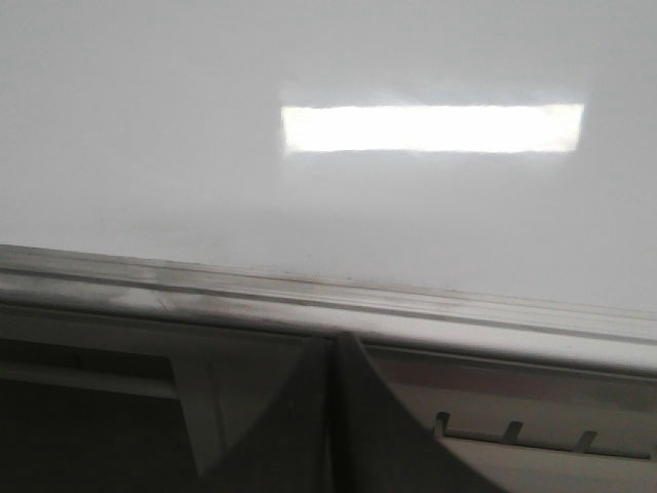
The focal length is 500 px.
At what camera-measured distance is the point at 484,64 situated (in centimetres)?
21.3

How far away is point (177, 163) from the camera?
0.210 m

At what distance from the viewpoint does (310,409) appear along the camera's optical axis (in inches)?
3.22

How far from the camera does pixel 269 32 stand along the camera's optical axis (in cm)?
21.8

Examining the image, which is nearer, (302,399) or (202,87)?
(302,399)

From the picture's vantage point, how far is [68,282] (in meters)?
0.199

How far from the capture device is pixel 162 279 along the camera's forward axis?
19.7 cm

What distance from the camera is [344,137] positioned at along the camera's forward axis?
210 mm

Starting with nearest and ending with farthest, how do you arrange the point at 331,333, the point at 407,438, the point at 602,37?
the point at 407,438 → the point at 331,333 → the point at 602,37

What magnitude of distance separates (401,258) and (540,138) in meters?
0.076

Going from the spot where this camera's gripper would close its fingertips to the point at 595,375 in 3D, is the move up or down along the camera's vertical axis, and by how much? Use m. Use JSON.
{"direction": "down", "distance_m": 0.021}

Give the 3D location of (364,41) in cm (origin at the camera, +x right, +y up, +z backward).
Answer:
(1.4, 8.3, -21.6)

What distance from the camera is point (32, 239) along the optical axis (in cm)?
20.4

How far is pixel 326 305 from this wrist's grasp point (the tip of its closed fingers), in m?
0.076

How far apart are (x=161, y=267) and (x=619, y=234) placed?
7.09 inches

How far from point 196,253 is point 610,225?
0.536 ft

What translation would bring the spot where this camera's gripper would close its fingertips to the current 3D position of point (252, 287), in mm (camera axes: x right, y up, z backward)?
(-31, 12, -75)

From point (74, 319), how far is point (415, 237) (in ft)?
0.468

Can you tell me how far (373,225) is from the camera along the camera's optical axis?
20.2cm

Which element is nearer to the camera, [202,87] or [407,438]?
[407,438]

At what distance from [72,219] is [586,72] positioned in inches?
8.67

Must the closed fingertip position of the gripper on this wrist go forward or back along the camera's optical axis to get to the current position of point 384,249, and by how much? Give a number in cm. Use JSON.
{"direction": "forward", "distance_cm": 8.2}

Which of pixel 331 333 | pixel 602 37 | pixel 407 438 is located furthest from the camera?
pixel 602 37

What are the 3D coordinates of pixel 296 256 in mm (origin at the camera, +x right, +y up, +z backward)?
(-15, -8, -199)

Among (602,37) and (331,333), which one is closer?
(331,333)

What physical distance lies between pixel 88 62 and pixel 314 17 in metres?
0.099

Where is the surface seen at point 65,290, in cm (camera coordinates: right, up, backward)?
(-10.5, -2.1, -20.0)
